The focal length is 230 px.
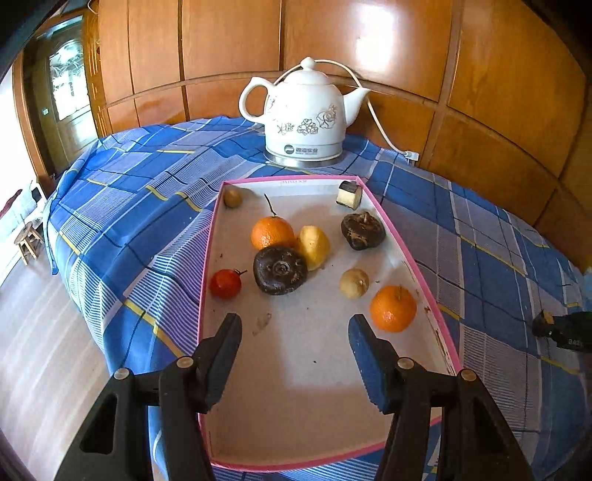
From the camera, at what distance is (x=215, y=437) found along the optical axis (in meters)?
0.11

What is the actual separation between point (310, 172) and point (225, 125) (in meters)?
0.39

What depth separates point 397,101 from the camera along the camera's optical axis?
0.38m

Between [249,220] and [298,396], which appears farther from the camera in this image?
[249,220]

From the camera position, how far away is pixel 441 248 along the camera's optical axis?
26.0 cm

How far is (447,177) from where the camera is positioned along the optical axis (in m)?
0.43

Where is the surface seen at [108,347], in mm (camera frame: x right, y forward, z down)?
(-181, 153, 87)

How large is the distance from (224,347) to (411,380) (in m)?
0.07

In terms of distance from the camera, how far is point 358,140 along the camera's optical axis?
476 mm

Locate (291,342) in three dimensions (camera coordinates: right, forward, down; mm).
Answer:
(-3, 171, 66)

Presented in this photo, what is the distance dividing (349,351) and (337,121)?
0.34m

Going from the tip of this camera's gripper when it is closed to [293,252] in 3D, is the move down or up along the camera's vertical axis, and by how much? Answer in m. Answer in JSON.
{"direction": "up", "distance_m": 0.040}

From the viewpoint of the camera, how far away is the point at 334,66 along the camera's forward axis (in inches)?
14.57

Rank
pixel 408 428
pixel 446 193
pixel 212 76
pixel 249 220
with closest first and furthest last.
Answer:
pixel 408 428
pixel 249 220
pixel 446 193
pixel 212 76

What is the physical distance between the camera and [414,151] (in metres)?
0.43

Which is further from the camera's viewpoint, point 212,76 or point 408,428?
point 212,76

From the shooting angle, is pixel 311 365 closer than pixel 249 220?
Yes

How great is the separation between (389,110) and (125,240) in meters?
0.56

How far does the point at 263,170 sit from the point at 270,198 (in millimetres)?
94

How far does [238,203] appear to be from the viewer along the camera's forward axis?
11.01 inches

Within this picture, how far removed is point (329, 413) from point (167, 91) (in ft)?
3.21

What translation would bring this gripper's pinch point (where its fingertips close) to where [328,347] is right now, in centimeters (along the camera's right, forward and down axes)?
(2.7, 3.8, 3.6)

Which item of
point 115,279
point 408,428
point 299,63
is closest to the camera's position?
point 408,428

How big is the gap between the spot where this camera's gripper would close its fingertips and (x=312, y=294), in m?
0.07

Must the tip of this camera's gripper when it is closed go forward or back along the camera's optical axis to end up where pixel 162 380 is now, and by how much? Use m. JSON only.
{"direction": "back", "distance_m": 0.070}

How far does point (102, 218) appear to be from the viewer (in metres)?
0.27

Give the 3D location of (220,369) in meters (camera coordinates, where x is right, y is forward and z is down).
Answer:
(-0.029, 0.079, 0.044)
